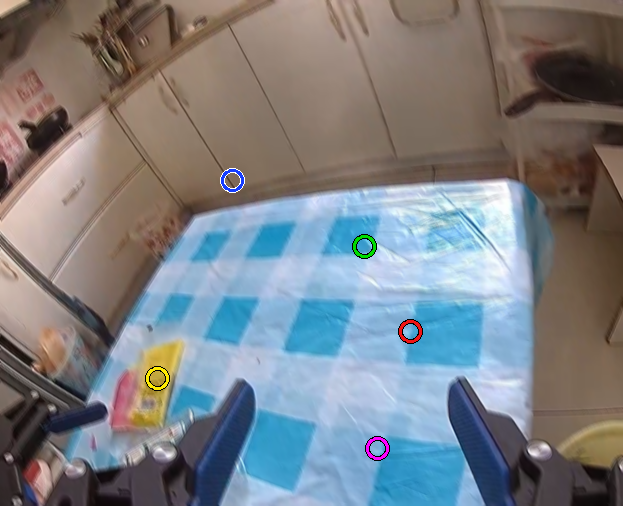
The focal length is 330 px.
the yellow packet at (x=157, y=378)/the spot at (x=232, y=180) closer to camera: The yellow packet at (x=157, y=378)
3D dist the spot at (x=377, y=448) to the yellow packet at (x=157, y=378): 253 mm
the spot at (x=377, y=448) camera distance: 188 mm
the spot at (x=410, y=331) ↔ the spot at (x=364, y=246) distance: 115 mm
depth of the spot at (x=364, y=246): 333 mm
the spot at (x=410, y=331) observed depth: 243 mm
